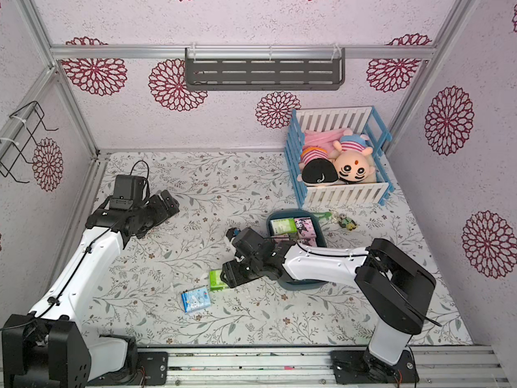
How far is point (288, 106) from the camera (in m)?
1.144
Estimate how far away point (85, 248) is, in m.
0.521
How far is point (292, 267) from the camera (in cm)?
62.6
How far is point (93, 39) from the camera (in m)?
0.937
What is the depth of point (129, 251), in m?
0.965
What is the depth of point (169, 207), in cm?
76.3
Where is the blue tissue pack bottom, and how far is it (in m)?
(193, 299), 0.840 m
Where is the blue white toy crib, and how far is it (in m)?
(303, 119), 1.099 m
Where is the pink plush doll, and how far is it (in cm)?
(316, 167), 103.1 cm
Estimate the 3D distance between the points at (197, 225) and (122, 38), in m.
0.629
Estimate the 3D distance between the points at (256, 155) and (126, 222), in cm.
73.6
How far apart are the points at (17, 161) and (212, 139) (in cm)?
68.4
